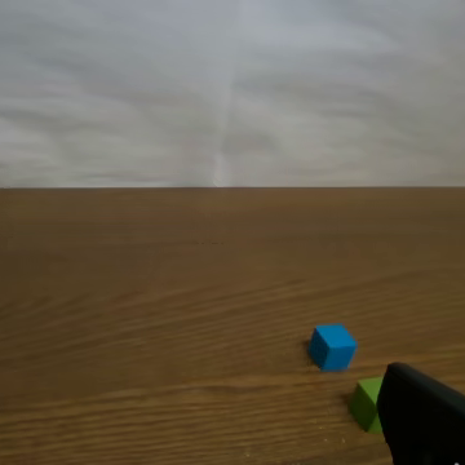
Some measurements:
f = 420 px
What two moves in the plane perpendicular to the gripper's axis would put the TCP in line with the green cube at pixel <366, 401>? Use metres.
right: 0.13 m, down: 0.18 m
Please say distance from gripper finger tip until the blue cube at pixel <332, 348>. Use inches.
11 in
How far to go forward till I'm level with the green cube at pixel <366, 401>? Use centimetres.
16 cm
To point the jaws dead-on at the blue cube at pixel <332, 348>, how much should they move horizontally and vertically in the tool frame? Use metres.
right: 0.12 m, down: 0.17 m
